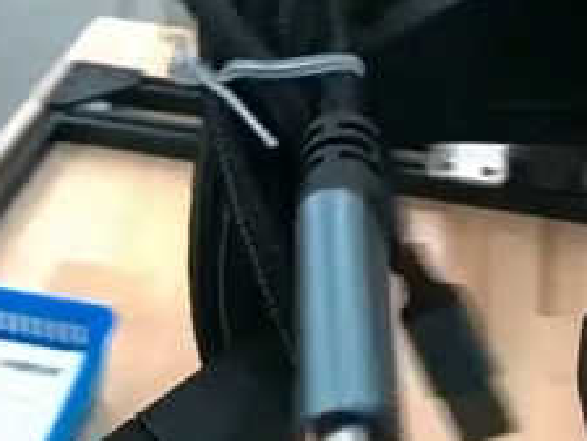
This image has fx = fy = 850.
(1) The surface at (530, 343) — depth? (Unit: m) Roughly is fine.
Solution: 0.52 m.
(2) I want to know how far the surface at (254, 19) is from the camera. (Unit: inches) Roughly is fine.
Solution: 5 in.
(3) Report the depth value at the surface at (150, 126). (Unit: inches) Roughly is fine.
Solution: 25 in.
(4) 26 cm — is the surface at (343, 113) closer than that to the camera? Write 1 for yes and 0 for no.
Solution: 1
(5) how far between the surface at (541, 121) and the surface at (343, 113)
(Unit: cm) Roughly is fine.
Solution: 7 cm.
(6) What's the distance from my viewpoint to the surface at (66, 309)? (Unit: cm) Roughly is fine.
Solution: 46 cm.
